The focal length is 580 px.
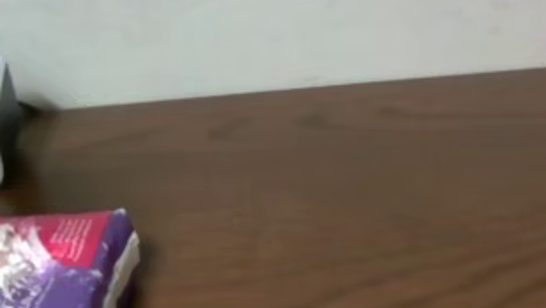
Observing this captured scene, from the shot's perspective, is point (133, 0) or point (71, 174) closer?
point (71, 174)

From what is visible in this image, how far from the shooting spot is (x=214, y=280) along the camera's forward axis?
1.177ft

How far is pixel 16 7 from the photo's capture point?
1.821 feet

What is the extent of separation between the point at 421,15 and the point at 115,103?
1.086 ft

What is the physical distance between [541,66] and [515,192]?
266 mm

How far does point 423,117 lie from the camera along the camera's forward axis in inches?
21.54

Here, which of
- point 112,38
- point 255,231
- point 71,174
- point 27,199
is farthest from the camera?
point 112,38

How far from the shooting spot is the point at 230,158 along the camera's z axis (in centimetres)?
49.6

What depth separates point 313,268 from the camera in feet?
1.20

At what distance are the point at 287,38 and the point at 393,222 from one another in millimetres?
264

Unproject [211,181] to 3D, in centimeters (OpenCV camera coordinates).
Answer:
(-5.1, 2.3, 46.4)

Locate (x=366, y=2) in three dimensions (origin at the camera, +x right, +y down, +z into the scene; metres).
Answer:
(0.092, -0.150, 0.589)

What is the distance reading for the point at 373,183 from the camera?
0.45m

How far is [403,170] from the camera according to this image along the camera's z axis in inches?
18.32

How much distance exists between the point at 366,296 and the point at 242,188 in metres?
0.15

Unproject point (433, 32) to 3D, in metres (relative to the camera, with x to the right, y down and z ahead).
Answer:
(0.164, -0.124, 0.612)

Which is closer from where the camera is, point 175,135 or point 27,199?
point 27,199

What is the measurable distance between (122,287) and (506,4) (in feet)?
1.60

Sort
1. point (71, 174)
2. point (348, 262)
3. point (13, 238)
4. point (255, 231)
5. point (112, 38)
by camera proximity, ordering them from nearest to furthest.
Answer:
point (13, 238)
point (348, 262)
point (255, 231)
point (71, 174)
point (112, 38)

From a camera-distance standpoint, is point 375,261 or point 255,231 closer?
point 375,261

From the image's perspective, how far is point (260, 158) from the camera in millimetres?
493

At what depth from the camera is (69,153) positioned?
517 mm

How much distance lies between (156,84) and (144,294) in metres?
0.31
